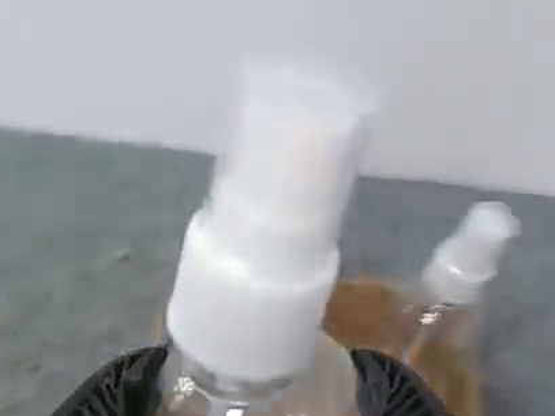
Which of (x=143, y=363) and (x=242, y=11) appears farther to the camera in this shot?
(x=242, y=11)

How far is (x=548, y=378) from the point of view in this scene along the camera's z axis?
14.75 inches

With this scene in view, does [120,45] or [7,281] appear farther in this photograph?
[120,45]

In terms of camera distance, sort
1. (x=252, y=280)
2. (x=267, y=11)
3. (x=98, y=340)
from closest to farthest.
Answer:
(x=252, y=280) → (x=98, y=340) → (x=267, y=11)

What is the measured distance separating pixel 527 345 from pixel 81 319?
281 millimetres

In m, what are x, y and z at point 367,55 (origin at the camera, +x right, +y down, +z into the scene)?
(0.070, -0.119, 0.487)

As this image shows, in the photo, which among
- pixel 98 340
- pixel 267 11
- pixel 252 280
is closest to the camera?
pixel 252 280

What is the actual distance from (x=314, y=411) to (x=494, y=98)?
439 mm

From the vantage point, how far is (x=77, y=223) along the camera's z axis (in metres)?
0.43

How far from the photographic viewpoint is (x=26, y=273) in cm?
39.6

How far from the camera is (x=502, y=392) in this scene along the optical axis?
1.196 ft

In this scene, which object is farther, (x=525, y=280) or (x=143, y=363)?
(x=525, y=280)

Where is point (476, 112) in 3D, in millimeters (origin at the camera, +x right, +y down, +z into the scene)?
(164, -78, 509)

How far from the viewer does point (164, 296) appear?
39.3cm

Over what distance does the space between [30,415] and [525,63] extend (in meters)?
0.42

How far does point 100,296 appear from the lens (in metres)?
0.39

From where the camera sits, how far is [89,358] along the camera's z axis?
0.35 m

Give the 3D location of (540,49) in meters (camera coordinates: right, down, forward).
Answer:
(0.197, -0.118, 0.467)

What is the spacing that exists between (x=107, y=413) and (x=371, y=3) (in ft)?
1.35

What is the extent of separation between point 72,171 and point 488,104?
33.4 cm

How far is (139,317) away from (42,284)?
2.65 inches

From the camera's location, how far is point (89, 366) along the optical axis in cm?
35.1

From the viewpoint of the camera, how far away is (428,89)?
0.50m
